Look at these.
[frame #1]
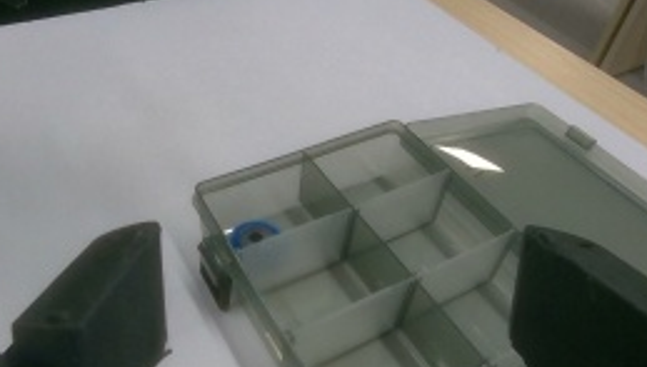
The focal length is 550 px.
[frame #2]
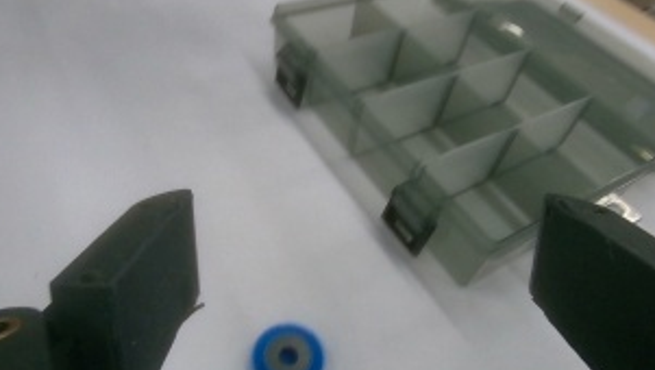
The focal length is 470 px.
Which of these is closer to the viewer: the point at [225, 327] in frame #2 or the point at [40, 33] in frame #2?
The point at [225, 327] in frame #2
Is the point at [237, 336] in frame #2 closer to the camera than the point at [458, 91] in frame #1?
Yes
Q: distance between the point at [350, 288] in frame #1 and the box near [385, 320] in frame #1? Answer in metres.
Approximately 0.034 meters
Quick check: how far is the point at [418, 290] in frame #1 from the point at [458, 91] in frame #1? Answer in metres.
Approximately 0.234 meters
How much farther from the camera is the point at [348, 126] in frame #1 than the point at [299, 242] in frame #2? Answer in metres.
0.160 meters
